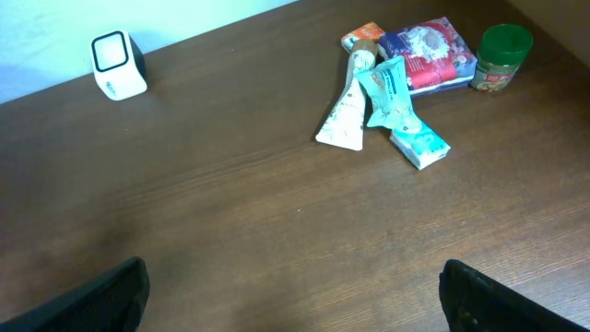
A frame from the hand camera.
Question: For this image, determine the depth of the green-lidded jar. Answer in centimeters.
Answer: 44.7 cm

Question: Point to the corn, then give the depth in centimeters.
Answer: No corn in this image

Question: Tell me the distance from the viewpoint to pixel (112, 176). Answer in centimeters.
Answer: 56.3 cm

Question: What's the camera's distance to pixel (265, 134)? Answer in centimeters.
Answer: 54.6 cm

